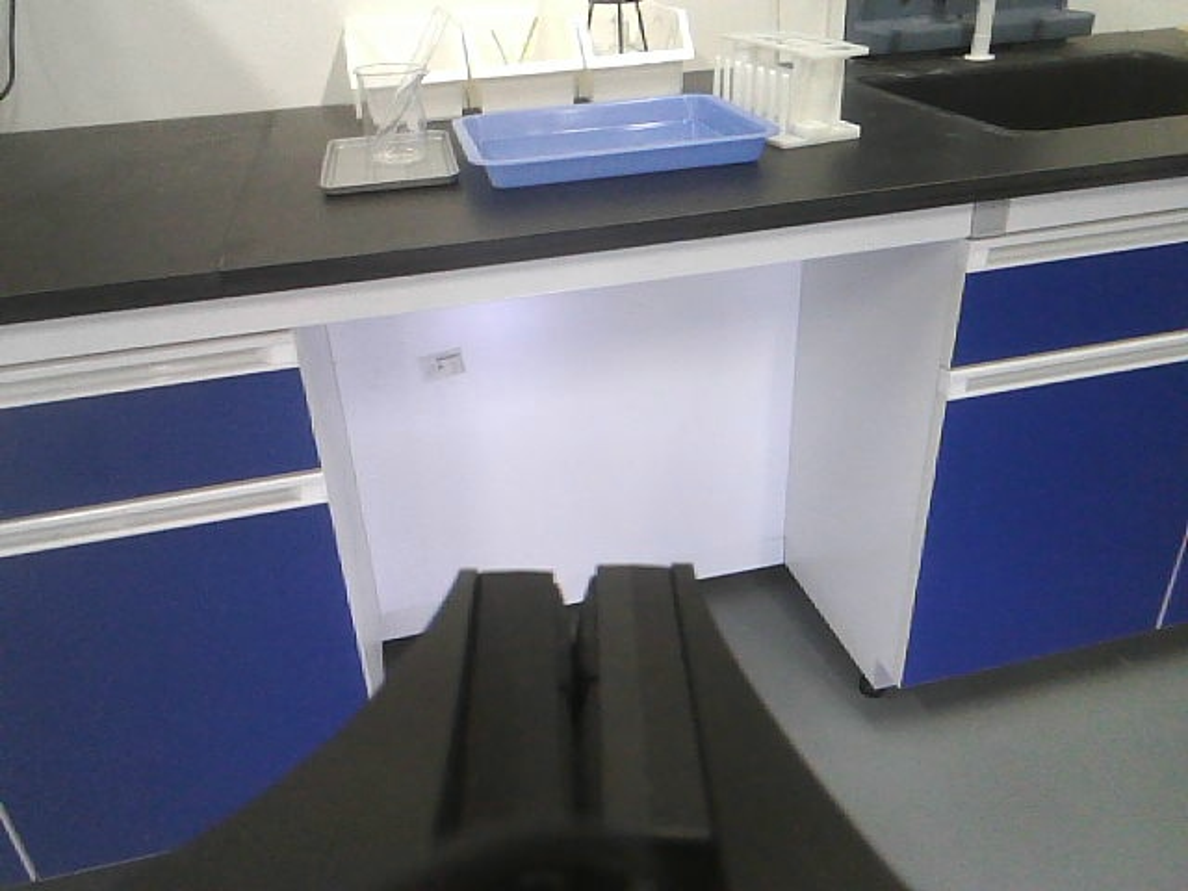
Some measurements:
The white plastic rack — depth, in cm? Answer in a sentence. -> From the viewpoint of this photo, the white plastic rack is 102.3 cm away.
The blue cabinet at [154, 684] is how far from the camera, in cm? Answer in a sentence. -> The estimated depth of the blue cabinet at [154, 684] from the camera is 94.6 cm.
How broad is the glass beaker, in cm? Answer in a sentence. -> Side to side, the width of the glass beaker is about 6.3 cm.
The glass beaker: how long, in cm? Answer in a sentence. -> At its longest, the glass beaker measures roughly 10.7 cm.
